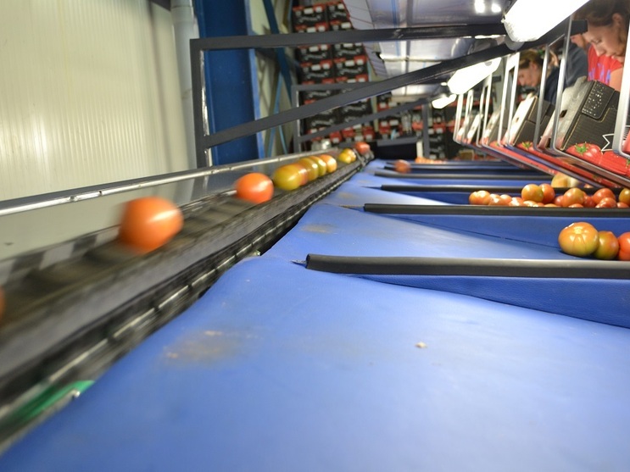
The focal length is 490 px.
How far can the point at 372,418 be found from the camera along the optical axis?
67 centimetres

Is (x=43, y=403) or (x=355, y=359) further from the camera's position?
(x=355, y=359)

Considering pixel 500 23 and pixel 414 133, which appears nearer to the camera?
pixel 500 23

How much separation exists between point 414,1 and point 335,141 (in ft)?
20.0

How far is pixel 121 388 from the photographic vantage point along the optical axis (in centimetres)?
69

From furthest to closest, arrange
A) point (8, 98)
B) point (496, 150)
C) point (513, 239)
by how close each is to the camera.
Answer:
point (496, 150) > point (8, 98) > point (513, 239)

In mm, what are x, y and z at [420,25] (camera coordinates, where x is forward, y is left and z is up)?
(2622, -562, 1125)

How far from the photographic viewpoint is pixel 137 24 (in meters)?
4.49

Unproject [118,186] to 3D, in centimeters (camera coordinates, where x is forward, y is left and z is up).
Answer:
(187, 77, 20)

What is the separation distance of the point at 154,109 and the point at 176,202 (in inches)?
145

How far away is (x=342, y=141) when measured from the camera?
8511mm

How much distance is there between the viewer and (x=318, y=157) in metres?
3.28

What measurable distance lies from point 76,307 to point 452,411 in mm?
553

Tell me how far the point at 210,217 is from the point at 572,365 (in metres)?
0.92

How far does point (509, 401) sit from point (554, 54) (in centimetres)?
713

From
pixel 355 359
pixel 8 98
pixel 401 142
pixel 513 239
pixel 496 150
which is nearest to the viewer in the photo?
pixel 355 359

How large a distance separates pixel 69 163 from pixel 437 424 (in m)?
3.47

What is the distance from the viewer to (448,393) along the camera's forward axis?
753 mm

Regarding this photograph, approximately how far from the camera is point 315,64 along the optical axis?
8082 mm

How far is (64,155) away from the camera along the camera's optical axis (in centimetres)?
340

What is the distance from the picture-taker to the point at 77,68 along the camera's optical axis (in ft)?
11.9

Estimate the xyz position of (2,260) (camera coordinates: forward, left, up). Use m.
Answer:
(0.76, 0.50, -0.04)
